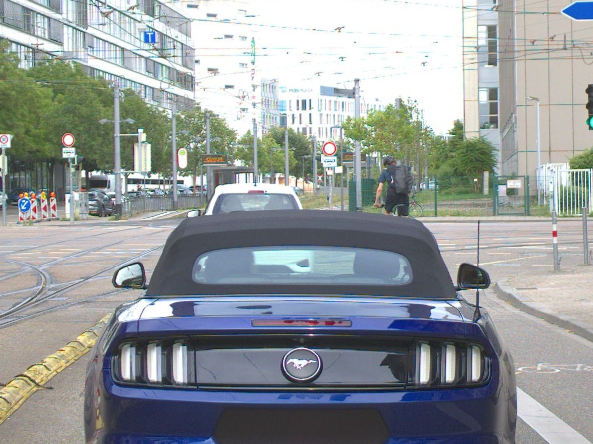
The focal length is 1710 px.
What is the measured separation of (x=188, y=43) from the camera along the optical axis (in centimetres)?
4773

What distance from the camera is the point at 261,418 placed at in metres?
6.58

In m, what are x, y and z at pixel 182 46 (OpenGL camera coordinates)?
(-3.17, 4.86, -47.70)

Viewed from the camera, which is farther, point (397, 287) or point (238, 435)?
point (397, 287)

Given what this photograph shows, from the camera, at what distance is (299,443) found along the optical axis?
664 centimetres

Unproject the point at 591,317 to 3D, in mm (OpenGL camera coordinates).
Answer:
(3274, -1054, -18899)

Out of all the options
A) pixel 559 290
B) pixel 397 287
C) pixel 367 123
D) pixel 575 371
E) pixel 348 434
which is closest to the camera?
pixel 348 434

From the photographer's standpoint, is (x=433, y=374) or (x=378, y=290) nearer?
(x=433, y=374)

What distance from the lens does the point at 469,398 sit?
668 centimetres

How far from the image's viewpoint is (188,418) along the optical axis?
21.6ft

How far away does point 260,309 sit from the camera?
706cm

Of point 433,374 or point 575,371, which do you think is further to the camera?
point 575,371

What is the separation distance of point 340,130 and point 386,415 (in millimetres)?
65649

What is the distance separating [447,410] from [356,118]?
7145 cm

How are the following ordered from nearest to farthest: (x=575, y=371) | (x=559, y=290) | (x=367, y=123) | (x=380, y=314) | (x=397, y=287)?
(x=380, y=314), (x=397, y=287), (x=575, y=371), (x=559, y=290), (x=367, y=123)

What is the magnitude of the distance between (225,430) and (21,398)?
532 cm

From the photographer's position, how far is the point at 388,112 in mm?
77109

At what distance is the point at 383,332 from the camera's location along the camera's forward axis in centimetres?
677

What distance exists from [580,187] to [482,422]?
65.5 metres

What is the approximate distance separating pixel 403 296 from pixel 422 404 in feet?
2.46

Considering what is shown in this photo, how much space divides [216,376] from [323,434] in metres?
0.49

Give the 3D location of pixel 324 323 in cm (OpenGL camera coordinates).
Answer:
(11, -39, -665)

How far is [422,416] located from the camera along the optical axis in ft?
21.4
